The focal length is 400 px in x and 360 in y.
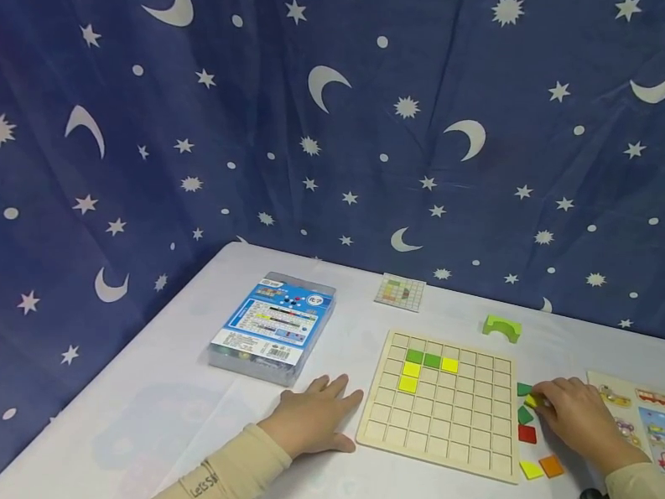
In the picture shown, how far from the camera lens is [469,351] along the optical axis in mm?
647

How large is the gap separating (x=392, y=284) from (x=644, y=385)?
0.483m

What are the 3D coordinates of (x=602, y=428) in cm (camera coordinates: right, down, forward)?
(33.4, 24.7, 44.5)

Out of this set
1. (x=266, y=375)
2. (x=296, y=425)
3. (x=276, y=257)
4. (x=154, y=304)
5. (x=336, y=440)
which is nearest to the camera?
(x=296, y=425)

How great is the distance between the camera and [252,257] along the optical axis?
2.739 ft

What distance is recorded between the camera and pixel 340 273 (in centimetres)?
79.9

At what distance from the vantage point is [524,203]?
2.002ft

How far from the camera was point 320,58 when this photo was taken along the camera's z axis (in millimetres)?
545

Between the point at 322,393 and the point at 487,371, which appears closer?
the point at 322,393

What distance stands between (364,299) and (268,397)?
0.261 meters

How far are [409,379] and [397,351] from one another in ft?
0.196

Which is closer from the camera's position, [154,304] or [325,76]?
[325,76]

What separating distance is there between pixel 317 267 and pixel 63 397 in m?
0.437

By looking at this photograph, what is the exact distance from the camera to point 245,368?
593mm

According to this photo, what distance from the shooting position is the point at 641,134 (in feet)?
1.655

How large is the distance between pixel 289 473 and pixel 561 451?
0.373 meters

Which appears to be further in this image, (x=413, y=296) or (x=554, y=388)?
(x=413, y=296)

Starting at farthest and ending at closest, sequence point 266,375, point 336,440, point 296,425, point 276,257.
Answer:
1. point 276,257
2. point 266,375
3. point 336,440
4. point 296,425

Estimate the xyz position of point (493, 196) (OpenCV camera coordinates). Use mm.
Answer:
(257, -94, 617)

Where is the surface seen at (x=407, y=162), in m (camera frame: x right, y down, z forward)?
(0.116, -0.147, 0.612)

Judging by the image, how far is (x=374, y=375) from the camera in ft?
1.984

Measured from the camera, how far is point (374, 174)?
64.4 cm

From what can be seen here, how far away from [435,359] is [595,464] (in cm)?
26.2
